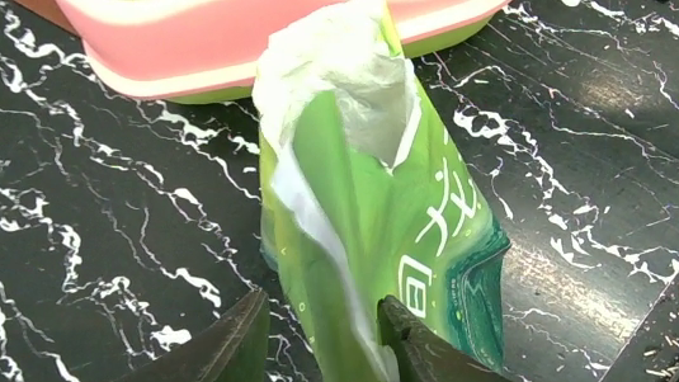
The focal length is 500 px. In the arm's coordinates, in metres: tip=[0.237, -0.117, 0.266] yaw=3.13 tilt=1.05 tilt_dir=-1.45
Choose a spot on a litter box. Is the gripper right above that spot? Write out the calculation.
Litter box: at (185, 45)
Going straight down, the gripper lands at: (396, 322)
Gap right in the picture ≈ -0.130 m
Gap up in the picture ≈ 0.186 m
Picture right, in the arm's axes = (cos(yaw), sin(yaw)) = (cos(3.13), sin(3.13)) = (-1.000, 0.012)
Picture up, in the arm's axes = (-sin(yaw), cos(yaw)) = (-0.012, -1.000)
Move = gap right × picture right + gap up × picture up = -0.130 × (-1.000, 0.012) + 0.186 × (-0.012, -1.000) = (0.128, -0.188) m
Target = tip + move = (0.237, -0.117) + (0.128, -0.188) = (0.365, -0.305) m
Length of the move = √(0.128² + (-0.188)²) = 0.227 m
Lined up (within 0.02 m)? 0.227 ≥ 0.02, so no
